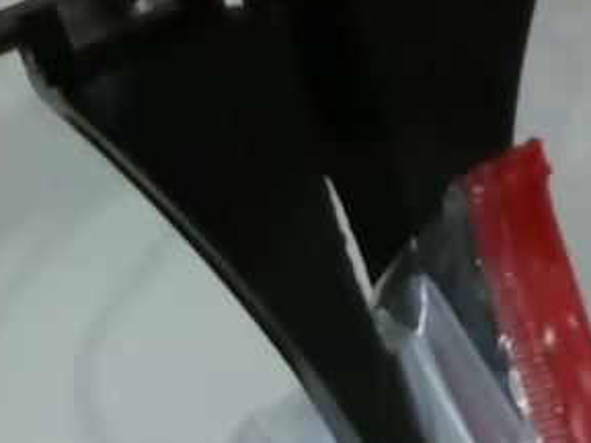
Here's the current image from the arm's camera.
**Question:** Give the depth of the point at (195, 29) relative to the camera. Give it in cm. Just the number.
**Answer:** 14.0

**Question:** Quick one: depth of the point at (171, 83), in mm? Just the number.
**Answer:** 141

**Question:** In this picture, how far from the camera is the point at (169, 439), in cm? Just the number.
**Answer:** 28.5

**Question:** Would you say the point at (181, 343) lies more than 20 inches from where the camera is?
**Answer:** No.

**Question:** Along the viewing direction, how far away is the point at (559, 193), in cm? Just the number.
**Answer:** 26.9

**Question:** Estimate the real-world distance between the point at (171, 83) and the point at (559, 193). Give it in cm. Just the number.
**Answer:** 14.6

